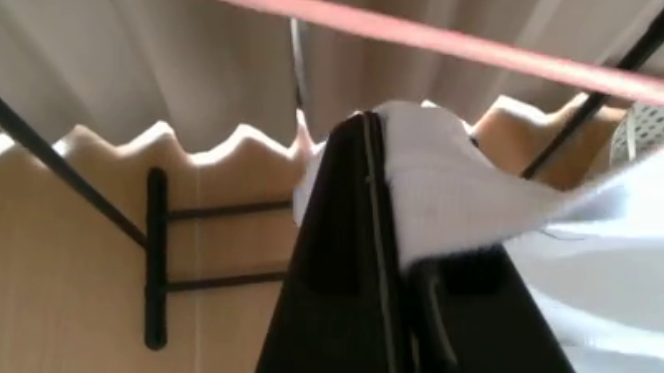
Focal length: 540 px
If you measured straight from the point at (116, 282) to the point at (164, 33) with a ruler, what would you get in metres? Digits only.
0.61
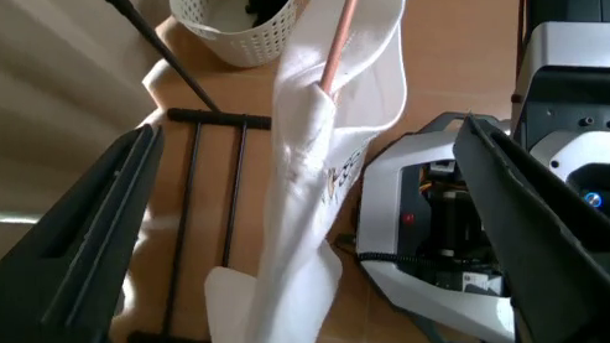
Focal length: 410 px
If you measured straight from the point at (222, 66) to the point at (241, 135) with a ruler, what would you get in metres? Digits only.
0.28
